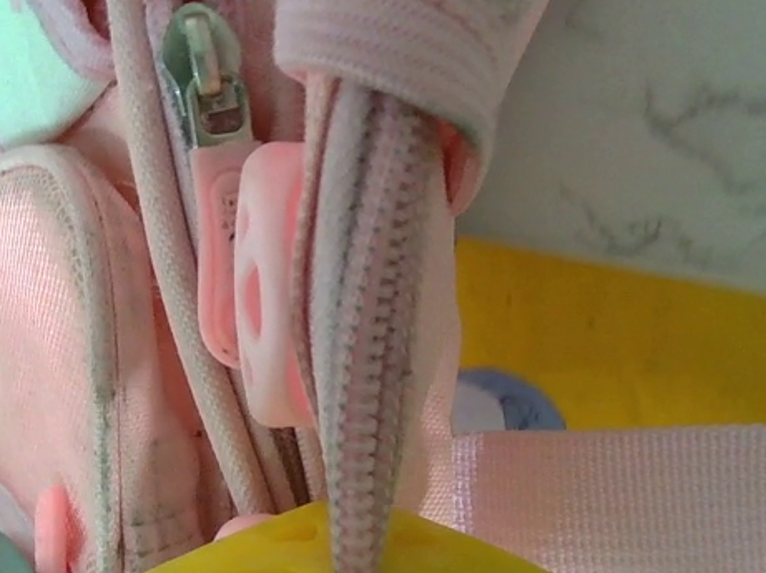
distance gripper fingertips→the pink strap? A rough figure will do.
It measures 6 centimetres.

